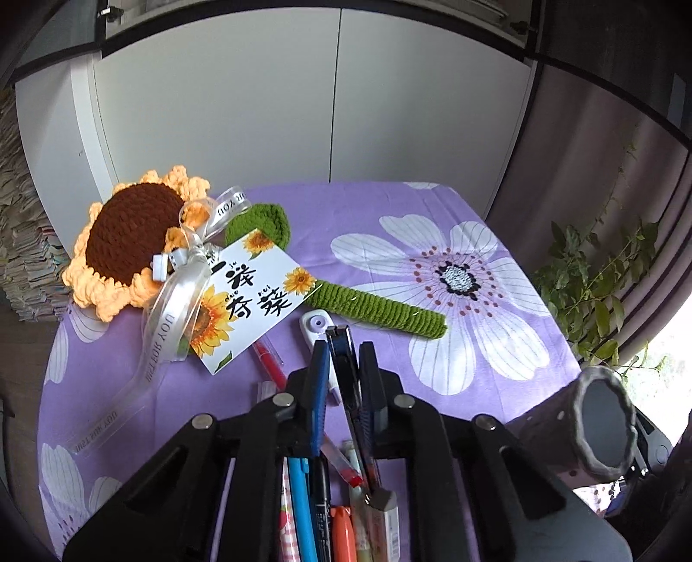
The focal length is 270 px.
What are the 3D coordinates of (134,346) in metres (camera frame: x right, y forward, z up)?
(-0.195, 0.181, -0.059)

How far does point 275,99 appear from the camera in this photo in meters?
0.420

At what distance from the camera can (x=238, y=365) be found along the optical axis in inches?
7.38

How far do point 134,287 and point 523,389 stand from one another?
0.367 meters

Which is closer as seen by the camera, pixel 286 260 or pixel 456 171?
pixel 286 260

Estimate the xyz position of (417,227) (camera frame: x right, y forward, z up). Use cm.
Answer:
(8.9, 32.4, 6.9)

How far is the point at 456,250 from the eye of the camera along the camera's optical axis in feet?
0.990

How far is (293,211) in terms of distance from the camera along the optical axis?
0.325m

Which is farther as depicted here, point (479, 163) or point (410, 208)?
point (479, 163)

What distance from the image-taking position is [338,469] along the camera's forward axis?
0.132m

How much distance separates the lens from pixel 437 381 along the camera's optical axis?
0.630 feet

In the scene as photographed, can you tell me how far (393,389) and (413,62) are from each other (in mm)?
606

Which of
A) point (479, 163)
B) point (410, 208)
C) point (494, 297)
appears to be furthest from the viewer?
point (479, 163)

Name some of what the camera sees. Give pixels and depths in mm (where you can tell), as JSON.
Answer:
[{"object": "slim utility knife", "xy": [346, 390], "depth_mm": 119}, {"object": "red pen", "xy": [270, 354], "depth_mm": 188}, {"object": "correction tape", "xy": [318, 324]}, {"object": "crocheted sunflower", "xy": [130, 238], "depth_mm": 184}]

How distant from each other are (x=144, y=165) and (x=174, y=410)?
552 mm

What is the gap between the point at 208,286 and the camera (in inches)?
7.70

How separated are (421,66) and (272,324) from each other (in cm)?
58.5

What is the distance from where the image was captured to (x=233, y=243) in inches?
9.29
